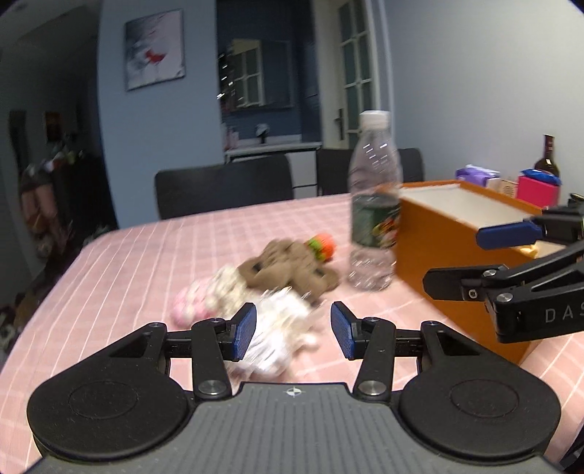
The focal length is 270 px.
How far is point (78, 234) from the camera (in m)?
2.241
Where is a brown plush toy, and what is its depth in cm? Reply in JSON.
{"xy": [288, 270], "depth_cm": 29.8}
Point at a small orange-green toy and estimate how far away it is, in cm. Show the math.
Position in the image: (321, 246)
Opposite edges: (315, 235), (331, 258)
Size in the image = sqrt((331 - 315)^2 + (258 - 235)^2) = 28 px
True size ≈ 4.2 cm
Distance from the camera = focal length * true size / size in the image = 270 * 4.2 / 28 = 40.5 cm
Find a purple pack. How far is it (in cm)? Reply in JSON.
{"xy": [475, 173], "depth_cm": 73.4}
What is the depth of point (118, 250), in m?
0.508
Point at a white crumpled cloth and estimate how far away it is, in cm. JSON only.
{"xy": [281, 328], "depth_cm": 22.1}
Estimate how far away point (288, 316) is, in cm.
23.1
